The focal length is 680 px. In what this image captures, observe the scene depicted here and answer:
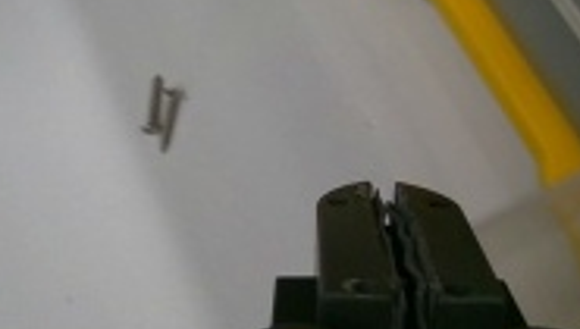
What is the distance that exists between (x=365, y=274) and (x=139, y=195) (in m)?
0.192

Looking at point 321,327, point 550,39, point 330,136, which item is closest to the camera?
point 321,327

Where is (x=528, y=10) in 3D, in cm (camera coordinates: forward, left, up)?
(20.5, -7.2, 4.6)

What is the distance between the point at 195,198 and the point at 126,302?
45mm

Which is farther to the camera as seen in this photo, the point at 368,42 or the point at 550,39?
the point at 368,42

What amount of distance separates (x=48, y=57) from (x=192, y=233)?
10.0 cm

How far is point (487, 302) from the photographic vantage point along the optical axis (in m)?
0.072

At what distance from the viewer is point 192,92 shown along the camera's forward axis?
0.269 meters

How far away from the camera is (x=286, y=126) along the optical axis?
0.845 ft

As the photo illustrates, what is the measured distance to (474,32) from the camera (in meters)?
0.232

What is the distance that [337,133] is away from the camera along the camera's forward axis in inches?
9.97

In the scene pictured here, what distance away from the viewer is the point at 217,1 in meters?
0.280

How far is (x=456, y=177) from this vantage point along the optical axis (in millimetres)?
241

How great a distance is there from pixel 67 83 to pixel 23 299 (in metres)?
0.087

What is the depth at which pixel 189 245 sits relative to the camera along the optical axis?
24.9 centimetres

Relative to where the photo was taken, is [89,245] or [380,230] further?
[89,245]

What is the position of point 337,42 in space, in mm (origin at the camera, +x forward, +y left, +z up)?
(265, -19, 47)

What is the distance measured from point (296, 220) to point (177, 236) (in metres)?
0.044

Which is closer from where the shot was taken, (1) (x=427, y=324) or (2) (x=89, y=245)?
(1) (x=427, y=324)

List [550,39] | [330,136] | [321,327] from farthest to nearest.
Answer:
1. [330,136]
2. [550,39]
3. [321,327]

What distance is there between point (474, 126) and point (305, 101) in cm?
6.3

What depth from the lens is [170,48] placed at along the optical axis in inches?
10.90

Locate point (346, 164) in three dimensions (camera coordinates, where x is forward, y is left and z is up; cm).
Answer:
(24.9, -2.1, 0.0)
